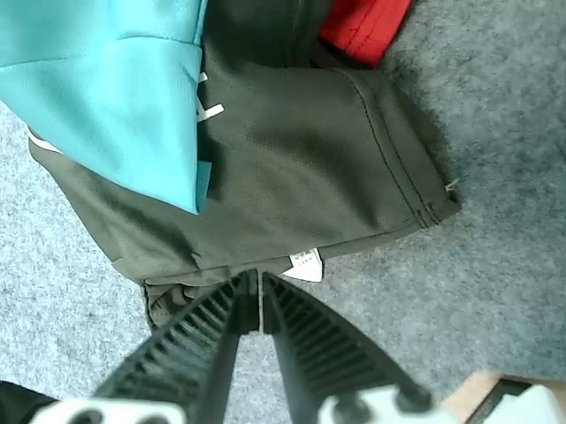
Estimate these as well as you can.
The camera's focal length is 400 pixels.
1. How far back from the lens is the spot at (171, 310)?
approximately 25.7 cm
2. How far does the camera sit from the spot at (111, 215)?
approximately 23.4 cm
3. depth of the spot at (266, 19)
approximately 16.6 cm
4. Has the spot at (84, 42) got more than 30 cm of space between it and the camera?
no
